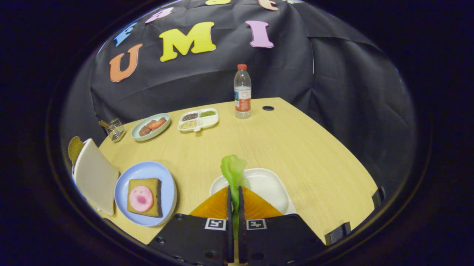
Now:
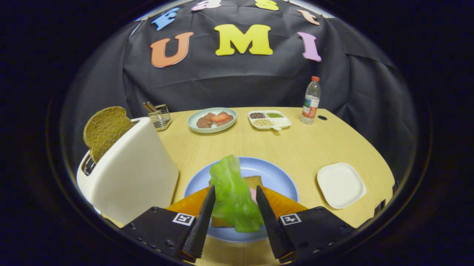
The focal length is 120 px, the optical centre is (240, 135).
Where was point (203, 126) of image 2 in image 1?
[142, 134]
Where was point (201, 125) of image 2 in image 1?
[141, 133]
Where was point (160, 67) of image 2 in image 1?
[117, 82]
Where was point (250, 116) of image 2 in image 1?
[183, 118]
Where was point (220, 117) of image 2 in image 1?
[156, 124]
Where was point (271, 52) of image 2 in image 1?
[214, 48]
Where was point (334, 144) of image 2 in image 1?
[268, 140]
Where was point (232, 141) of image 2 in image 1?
[157, 146]
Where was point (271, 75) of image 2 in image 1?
[214, 71]
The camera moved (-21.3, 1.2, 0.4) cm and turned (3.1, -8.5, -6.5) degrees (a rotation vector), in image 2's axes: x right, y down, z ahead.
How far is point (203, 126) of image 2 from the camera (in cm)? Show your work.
Match in image 1: (142, 134)
Lens distortion: too large to triangulate
Depth ≈ 43.6 cm
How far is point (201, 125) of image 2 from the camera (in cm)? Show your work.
Match in image 1: (141, 133)
Lens distortion: too large to triangulate
Depth ≈ 44.6 cm
